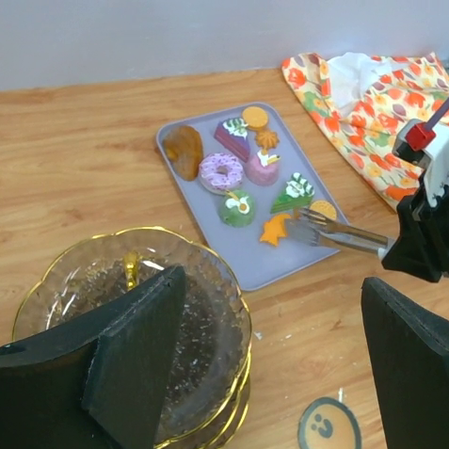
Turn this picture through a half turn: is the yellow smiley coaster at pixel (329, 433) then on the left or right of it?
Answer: left
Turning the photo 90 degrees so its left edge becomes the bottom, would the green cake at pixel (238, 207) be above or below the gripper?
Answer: below
